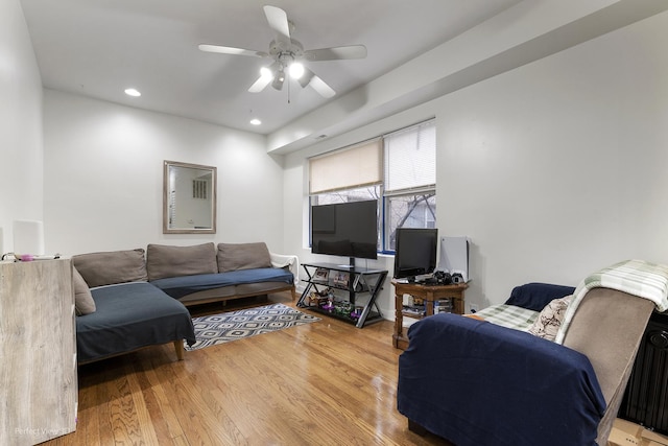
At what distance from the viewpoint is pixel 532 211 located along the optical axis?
2.48 metres

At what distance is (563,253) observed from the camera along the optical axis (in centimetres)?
232

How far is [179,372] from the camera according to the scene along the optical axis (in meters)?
2.35

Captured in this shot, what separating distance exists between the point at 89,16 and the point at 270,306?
351 centimetres

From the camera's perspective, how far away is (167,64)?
2977 mm

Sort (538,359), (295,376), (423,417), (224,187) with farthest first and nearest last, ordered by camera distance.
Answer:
(224,187) → (295,376) → (423,417) → (538,359)

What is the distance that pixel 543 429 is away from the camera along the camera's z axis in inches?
45.3

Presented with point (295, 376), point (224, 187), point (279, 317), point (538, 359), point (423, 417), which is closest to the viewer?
point (538, 359)

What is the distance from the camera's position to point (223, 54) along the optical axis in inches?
110

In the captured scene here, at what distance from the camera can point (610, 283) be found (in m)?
1.13

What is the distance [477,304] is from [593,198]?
49.6 inches

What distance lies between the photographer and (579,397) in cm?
107

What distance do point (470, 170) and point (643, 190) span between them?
1.20 meters

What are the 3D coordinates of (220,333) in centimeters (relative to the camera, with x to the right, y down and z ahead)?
(-120, 117, 316)

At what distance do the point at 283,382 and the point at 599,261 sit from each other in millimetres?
2456

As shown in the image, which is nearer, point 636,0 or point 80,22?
point 636,0

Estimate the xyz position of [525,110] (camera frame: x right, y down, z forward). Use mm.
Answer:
(1624, -956, 2525)

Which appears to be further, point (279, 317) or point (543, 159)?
point (279, 317)

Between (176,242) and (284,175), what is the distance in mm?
2131

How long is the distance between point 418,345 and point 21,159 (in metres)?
3.18

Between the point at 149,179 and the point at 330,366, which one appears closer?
the point at 330,366

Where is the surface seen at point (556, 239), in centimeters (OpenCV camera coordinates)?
(176, 13, 235)

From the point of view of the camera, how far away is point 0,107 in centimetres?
176
